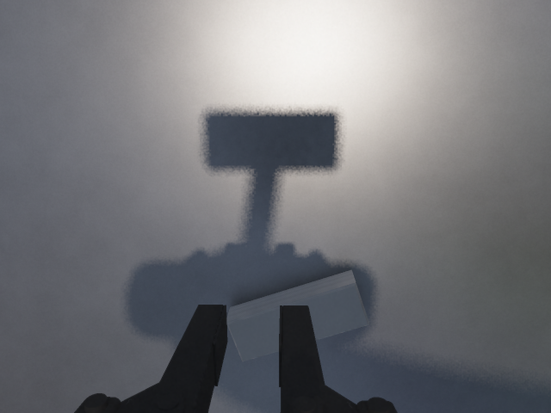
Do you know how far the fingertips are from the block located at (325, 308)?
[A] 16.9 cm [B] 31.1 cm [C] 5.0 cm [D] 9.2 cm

[D] 9.2 cm

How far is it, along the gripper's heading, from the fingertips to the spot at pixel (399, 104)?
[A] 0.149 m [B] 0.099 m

[B] 0.099 m

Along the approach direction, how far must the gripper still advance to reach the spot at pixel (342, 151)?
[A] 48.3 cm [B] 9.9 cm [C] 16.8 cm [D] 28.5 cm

[B] 9.9 cm

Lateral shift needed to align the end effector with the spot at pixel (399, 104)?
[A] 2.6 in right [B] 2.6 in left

[A] 2.6 in right

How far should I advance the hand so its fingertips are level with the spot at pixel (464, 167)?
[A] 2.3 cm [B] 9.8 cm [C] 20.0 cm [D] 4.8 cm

[B] 9.8 cm

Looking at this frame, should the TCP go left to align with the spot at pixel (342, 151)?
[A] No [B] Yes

[A] No

